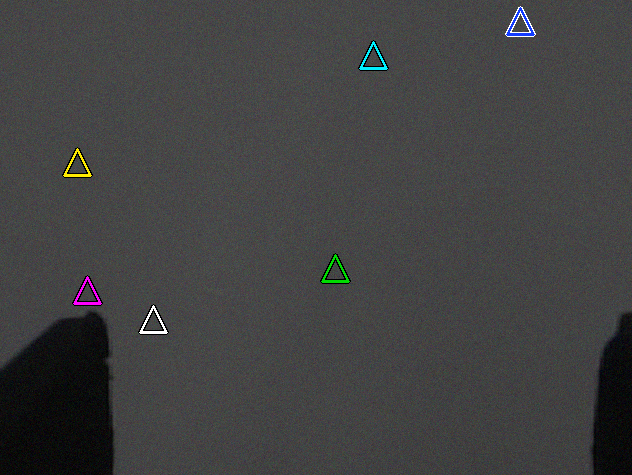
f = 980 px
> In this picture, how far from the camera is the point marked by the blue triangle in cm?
45.6
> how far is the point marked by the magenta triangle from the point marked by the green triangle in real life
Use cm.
9.3
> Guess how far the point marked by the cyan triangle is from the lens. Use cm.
44.3
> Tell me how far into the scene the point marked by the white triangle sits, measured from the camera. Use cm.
37.0
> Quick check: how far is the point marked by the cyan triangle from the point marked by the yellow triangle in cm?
13.8
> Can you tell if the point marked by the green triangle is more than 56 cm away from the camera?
No.
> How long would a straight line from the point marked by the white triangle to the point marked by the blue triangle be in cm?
22.1
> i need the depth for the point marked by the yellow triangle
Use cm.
40.7
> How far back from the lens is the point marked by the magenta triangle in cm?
37.5
